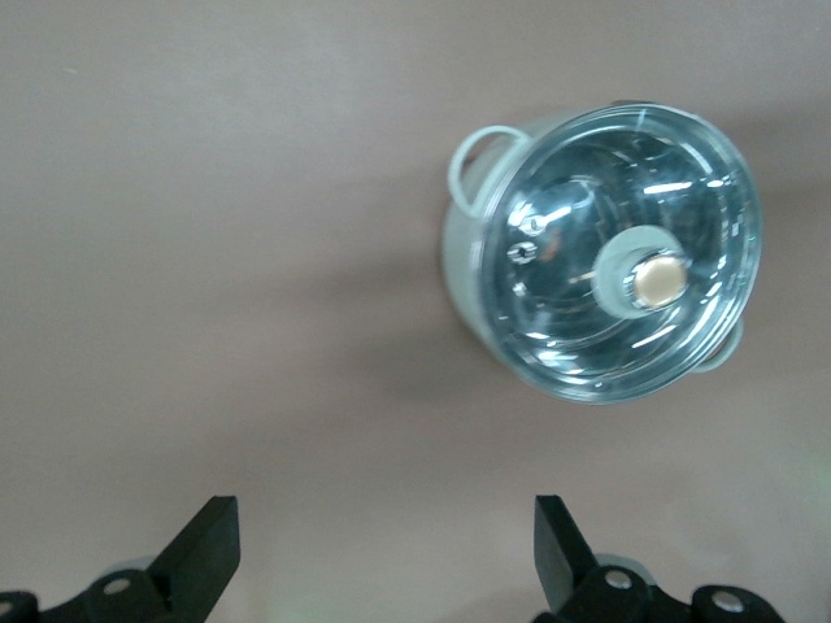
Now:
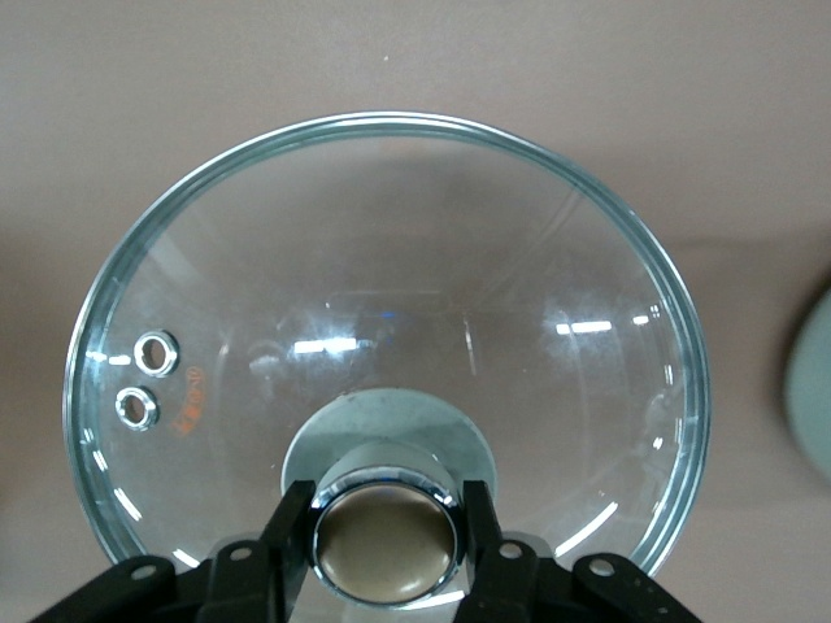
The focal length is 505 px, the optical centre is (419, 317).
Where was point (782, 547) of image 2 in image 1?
[507, 429]
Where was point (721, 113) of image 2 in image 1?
[334, 90]
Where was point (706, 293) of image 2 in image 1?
[371, 225]
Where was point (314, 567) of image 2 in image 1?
moved
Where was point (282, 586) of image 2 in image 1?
on the gripper
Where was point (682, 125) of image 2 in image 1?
[309, 101]
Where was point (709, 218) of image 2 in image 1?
[353, 167]
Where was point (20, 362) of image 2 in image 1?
out of view
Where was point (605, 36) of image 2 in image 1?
[233, 45]
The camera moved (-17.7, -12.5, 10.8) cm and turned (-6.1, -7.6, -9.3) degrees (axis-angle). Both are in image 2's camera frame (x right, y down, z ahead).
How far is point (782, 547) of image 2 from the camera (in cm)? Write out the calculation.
In image 1: (507, 429)
Lens distortion: small
With the camera's turn undone = (507, 429) rotated by (6.1, 7.6, 9.3) degrees = (560, 395)
Disparity in x = 560 − 782 = -222 px
Pixels from centre = 560 − 419 = 141 px
Depth = (focal length × move right − pixels from centre × move ahead) ÷ disparity = (505 × (-17.7) − 141 × 10.8) ÷ (-222) = (-8938.5 − 1522.8) ÷ (-222) = -10461.3 ÷ (-222) = 47.1 cm
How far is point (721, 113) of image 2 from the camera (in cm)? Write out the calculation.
In image 1: (334, 90)
Lens distortion: small
With the camera's turn undone = (334, 90) rotated by (6.1, 7.6, 9.3) degrees = (443, 18)
Disparity in x = 443 − 721 = -278 px
Pixels from centre = 443 − 419 = 24 px
Depth = (focal length × move right − pixels from centre × move ahead) ÷ disparity = (505 × (-17.7) − 24 × 10.8) ÷ (-278) = (-8938.5 − 259.2) ÷ (-278) = -9197.7 ÷ (-278) = 33.1 cm
